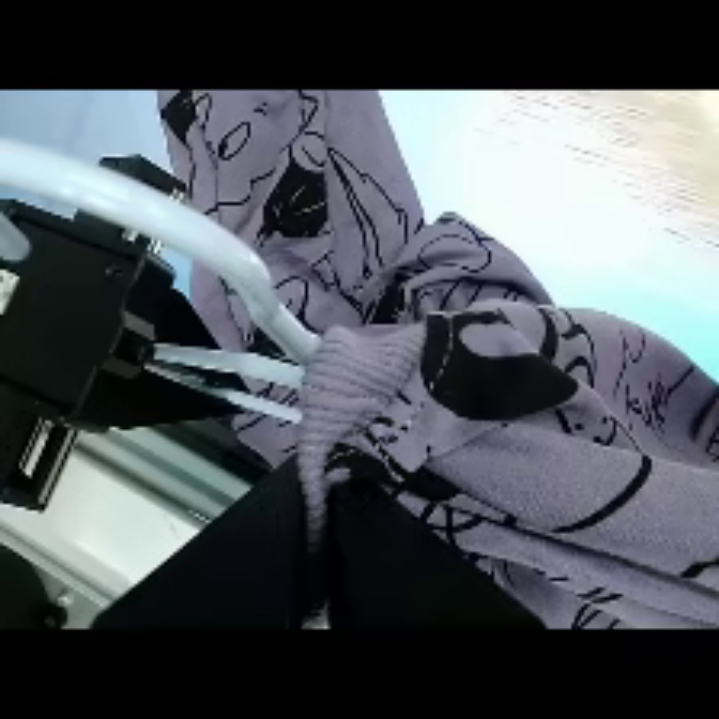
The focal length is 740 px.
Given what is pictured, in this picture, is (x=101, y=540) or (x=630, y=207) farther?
(x=101, y=540)

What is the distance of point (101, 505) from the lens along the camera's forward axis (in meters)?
0.56

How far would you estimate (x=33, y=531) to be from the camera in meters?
0.58

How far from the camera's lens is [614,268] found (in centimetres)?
41.7

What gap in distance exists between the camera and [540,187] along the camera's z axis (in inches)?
16.96

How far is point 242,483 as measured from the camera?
1.684 feet

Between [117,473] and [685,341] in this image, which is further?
[117,473]

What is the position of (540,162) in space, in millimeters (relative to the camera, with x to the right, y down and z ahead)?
(134, -138, 431)

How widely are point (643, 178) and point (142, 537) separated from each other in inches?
16.01

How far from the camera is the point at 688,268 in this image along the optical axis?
403 mm

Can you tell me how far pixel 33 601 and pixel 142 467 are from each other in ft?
0.45

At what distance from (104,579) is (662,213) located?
450 millimetres

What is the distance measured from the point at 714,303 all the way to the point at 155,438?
0.37m

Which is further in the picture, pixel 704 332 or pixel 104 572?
pixel 104 572

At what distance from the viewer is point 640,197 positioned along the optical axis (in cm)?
41.2

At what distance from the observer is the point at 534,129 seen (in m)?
0.43

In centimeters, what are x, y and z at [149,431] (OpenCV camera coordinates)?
(-12.0, 2.5, 54.2)

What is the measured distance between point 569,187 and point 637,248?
52mm

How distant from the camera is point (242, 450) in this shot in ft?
1.68

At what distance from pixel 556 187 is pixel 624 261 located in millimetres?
58

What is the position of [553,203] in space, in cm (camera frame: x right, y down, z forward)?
(14.1, -11.3, 42.9)
